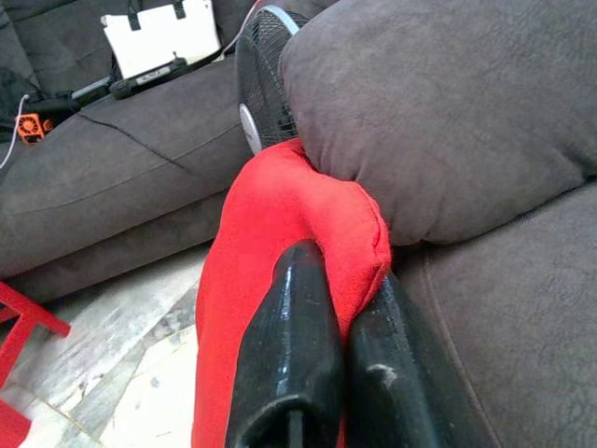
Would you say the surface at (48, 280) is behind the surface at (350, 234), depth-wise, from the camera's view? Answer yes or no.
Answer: yes
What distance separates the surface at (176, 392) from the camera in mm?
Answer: 764
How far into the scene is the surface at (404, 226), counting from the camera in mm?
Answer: 249
